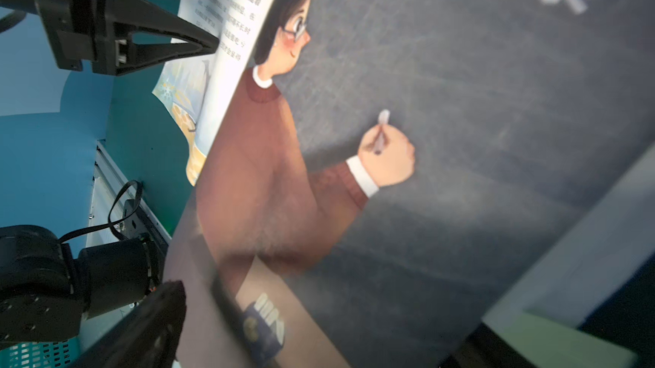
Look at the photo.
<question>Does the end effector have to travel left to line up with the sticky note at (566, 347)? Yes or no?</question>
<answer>no</answer>
